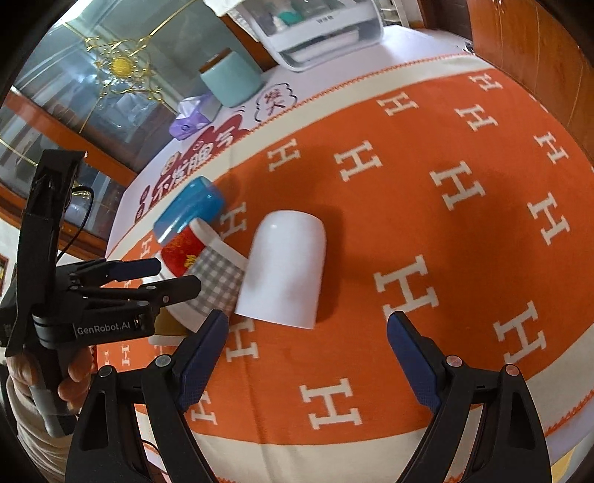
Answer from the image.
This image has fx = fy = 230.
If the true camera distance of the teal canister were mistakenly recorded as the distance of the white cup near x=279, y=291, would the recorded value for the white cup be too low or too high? too high
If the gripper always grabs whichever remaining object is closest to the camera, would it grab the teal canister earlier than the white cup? no
